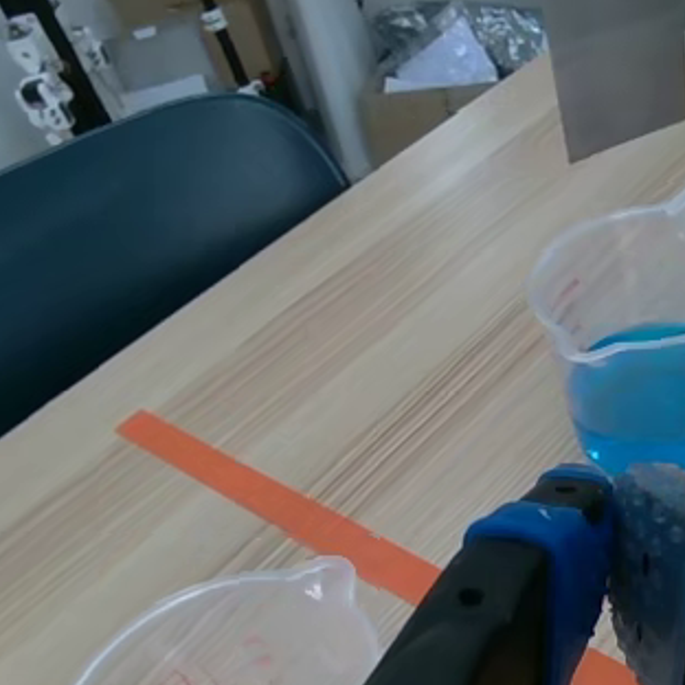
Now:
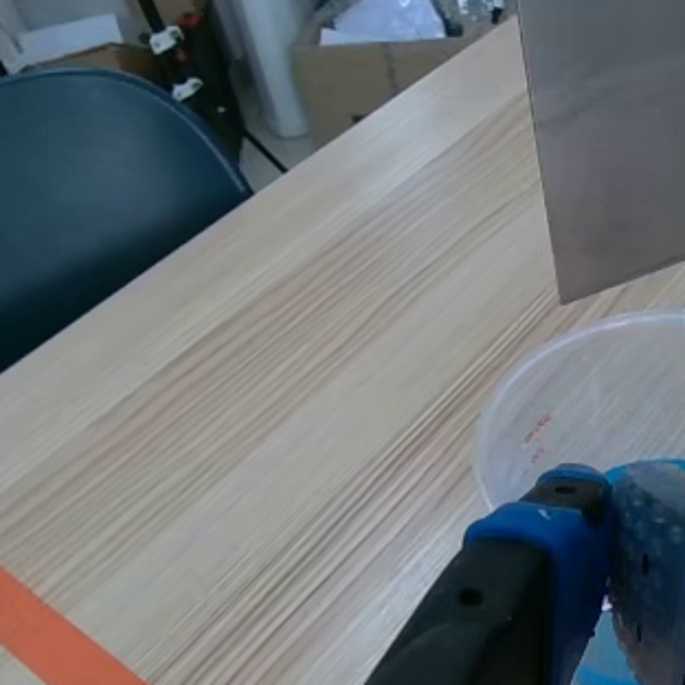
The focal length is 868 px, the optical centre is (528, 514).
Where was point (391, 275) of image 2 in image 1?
[463, 234]
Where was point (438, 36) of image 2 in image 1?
[491, 79]
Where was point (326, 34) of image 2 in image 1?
[389, 82]
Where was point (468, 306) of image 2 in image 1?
[522, 251]
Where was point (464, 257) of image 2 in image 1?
[518, 219]
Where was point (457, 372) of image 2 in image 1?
[514, 294]
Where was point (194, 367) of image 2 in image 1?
[316, 302]
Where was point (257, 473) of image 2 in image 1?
[369, 365]
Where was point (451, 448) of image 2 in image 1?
[510, 342]
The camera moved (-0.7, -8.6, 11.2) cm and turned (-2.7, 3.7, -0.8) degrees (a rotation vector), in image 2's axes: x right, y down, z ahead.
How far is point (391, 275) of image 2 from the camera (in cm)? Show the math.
Match in image 1: (463, 234)
Lens distortion: small
Without the rotation = (463, 234) rotated by (2.7, -3.7, 0.8) degrees = (409, 185)
Disparity in y = 185 - 275 = -90 px
Pixels from centre = 185 - 514 = -329 px
Depth = (focal length · move down - pixels from centre · move ahead) / disparity = (868 · (-8.6) - (-329) · 11.2) / (-90) = (-7464.8 - (-3684.8)) / (-90) = -3780 / (-90) = 42.0 cm
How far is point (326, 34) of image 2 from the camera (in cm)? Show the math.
Match in image 1: (389, 82)
Lens distortion: too large to triangulate
Estimated depth ≈ 191.5 cm
